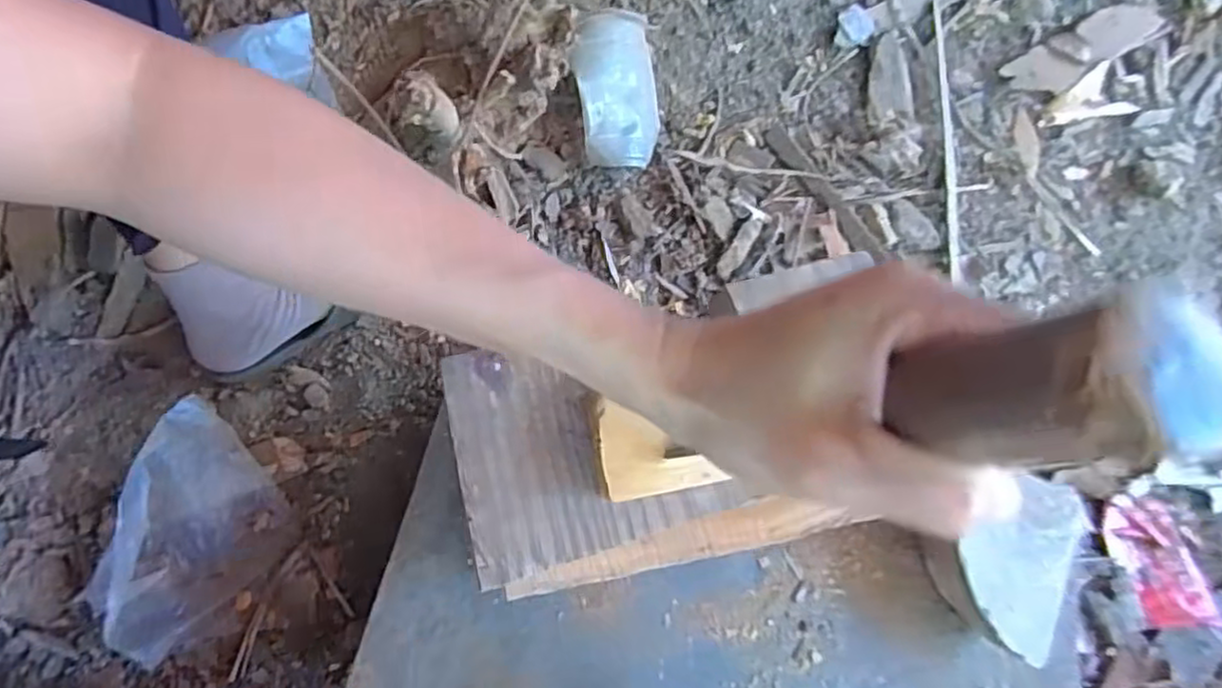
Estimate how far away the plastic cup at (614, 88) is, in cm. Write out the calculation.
Opposite edges: (604, 10), (624, 168)
Real size ≈ 15.3 cm
Size in the image = √((624 − 604)² + (168 − 10)²) = 159 px
Focal length ≈ 710 px
Distance from the camera = focal length × real size / size in the image = 710 × 15.3 / 159 = 68.3 cm
